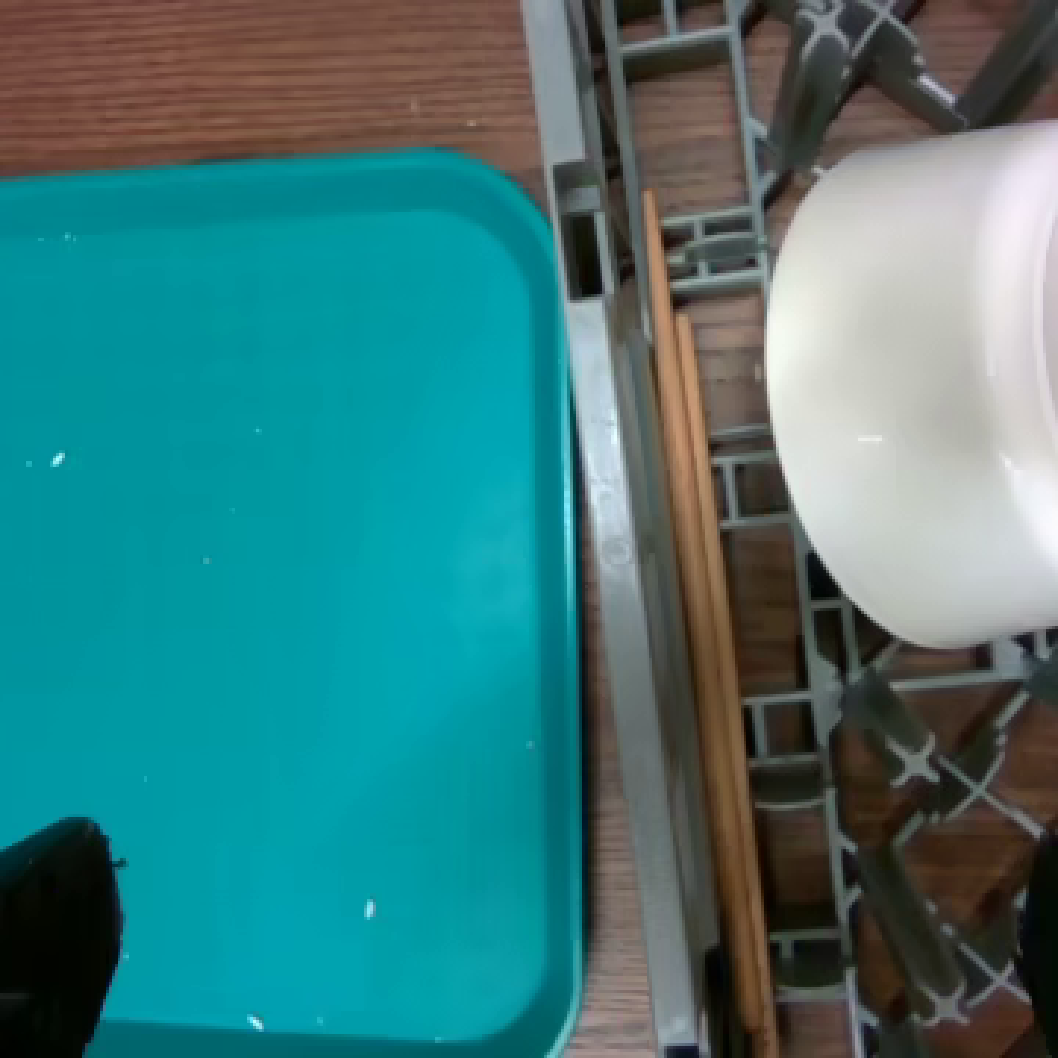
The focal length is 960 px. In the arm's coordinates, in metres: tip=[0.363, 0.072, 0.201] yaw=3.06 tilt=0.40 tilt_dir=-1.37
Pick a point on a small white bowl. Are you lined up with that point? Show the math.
Small white bowl: pixel (1003, 351)
Spot straight below the gripper: (630, 667)
Error right in the picture ≈ 0.066 m
Error up in the picture ≈ 0.062 m
Picture right, in the arm's axes = (cos(yaw), sin(yaw)) = (cos(3.06), sin(3.06)) = (-0.997, 0.082)
Picture up, in the arm's axes = (-sin(yaw), cos(yaw)) = (-0.082, -0.997)
Move = error right × picture right + error up × picture up = 0.066 × (-0.997, 0.082) + 0.062 × (-0.082, -0.997) = (-0.071, -0.056) m
New position = tip + move = (0.363, 0.072) + (-0.071, -0.056) = (0.292, 0.016) m
Distance to move = √((-0.071)² + (-0.056)²) = 0.090 m
Lined up (within 0.02 m)? 0.090 ≥ 0.02, so no
